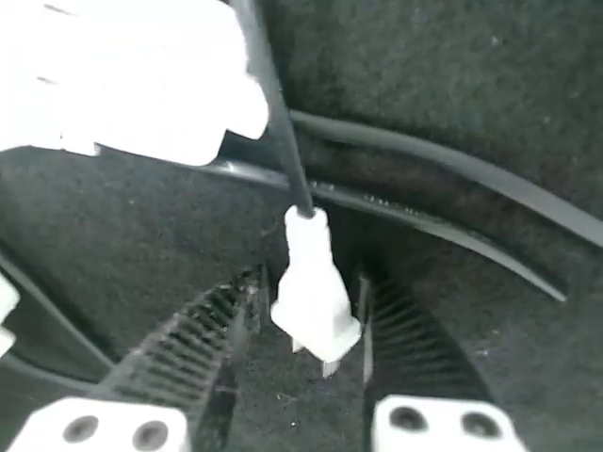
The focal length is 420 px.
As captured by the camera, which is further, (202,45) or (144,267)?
(144,267)

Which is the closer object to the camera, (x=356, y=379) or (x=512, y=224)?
(x=512, y=224)

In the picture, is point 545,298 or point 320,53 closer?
point 320,53

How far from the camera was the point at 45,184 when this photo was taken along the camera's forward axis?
10.2 centimetres

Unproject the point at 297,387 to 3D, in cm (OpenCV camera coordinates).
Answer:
(-0.5, 5.5, 14.5)

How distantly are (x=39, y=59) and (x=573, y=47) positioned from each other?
4.07 inches

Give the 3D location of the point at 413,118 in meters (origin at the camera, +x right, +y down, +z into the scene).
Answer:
(0.022, -0.023, 0.091)

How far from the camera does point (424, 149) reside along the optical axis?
0.093 metres

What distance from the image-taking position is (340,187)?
10.0 cm

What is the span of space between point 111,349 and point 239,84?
0.327 ft

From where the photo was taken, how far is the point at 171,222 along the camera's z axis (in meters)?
0.108

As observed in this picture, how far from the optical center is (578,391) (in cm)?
14.3

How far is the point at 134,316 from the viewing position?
0.421 feet

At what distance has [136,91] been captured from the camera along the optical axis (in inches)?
3.35

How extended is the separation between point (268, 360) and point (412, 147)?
3.29 inches

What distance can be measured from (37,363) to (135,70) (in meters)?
0.112

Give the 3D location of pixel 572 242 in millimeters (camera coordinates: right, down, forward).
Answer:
(66, 4, 108)

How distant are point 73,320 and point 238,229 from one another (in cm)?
6.4

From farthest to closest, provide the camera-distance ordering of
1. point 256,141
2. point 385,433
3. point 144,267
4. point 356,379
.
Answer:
point 356,379, point 144,267, point 256,141, point 385,433

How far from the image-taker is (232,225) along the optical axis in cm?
10.8

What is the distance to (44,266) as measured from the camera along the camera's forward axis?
0.118 metres

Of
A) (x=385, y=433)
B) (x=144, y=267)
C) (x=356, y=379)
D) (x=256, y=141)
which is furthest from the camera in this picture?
(x=356, y=379)

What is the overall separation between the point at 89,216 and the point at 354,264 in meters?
0.069
